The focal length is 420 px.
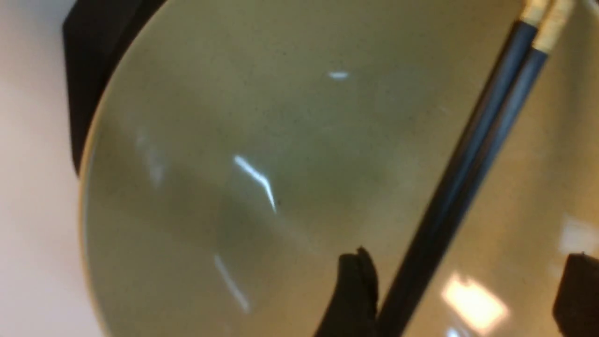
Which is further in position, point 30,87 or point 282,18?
point 30,87

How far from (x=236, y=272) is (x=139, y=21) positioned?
141mm

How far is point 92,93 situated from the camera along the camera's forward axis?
0.227m

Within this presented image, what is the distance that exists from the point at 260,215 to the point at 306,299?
0.051m

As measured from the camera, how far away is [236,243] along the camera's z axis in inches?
8.64

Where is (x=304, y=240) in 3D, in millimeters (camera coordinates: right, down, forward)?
(-2, 34, 223)

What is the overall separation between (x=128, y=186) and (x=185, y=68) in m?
0.060

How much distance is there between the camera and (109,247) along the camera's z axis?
7.43 inches

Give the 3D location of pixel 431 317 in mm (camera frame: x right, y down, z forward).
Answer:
(63, 73, 220)

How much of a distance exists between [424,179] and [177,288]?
0.131 meters

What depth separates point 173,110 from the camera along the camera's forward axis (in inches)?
7.20

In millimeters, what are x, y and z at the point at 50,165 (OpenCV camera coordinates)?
(-139, -6, 231)

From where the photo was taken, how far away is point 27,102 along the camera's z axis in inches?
8.92

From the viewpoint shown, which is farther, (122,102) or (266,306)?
(266,306)

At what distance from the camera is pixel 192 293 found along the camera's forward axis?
208 millimetres

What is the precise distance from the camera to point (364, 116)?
203 millimetres

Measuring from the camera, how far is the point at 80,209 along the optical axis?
0.589 ft

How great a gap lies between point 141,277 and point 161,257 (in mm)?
12

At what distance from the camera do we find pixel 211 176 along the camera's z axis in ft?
0.685

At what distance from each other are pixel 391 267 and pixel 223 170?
0.327ft
